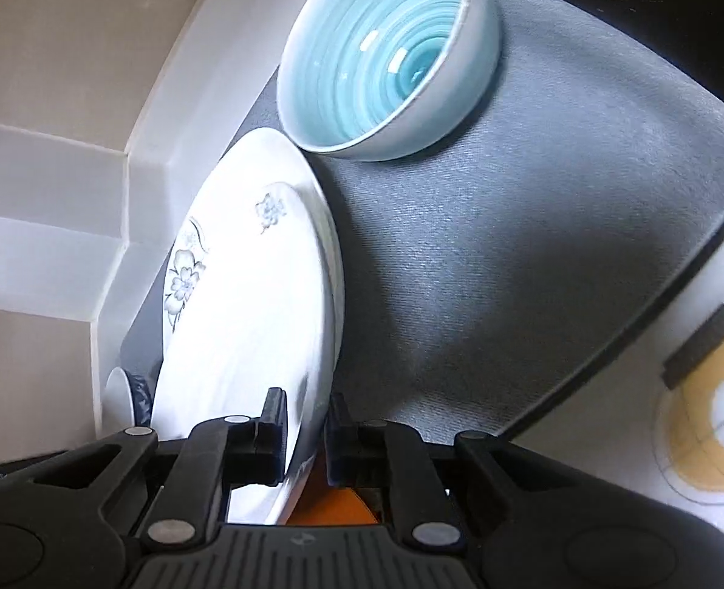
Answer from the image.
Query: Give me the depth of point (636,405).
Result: ~12.7 cm
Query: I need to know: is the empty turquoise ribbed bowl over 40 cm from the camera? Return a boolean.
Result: false
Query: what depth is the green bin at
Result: not in the image
